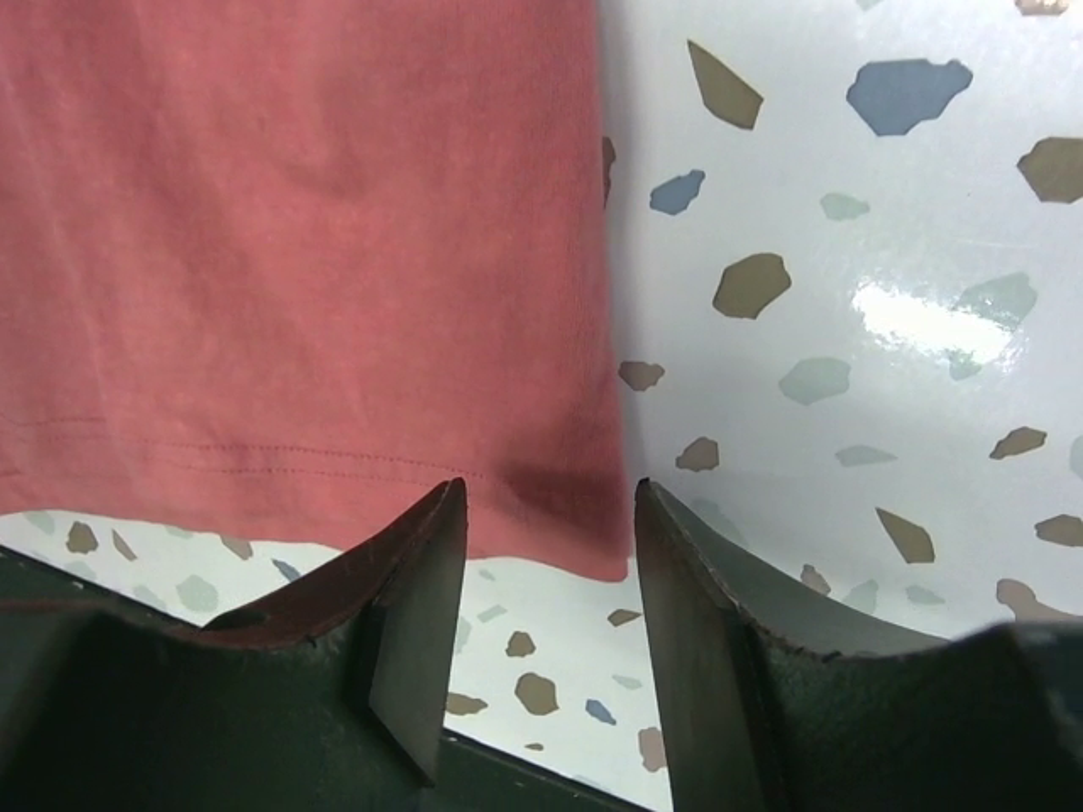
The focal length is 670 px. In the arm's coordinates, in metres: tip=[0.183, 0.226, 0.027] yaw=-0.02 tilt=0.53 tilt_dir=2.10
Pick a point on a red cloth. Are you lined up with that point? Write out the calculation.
Red cloth: at (307, 286)
Where the gripper would land: (564, 470)
Offset right in the picture: about -0.066 m
Offset up in the picture: about 0.040 m
Picture right, in the arm's axes = (cos(yaw), sin(yaw)) = (cos(-0.02), sin(-0.02)) = (1.000, -0.020)
Picture up, in the arm's axes = (-sin(yaw), cos(yaw)) = (0.020, 1.000)
Move = offset right * picture right + offset up * picture up = -0.066 * (1.000, -0.020) + 0.040 * (0.020, 1.000) = (-0.065, 0.041) m
Target = tip + move = (0.183, 0.226) + (-0.065, 0.041) = (0.118, 0.267) m
Length of the move = sqrt((-0.065)^2 + 0.041^2) = 0.077 m
Lined up (within 0.02 m)? 0.077 >= 0.02, so no
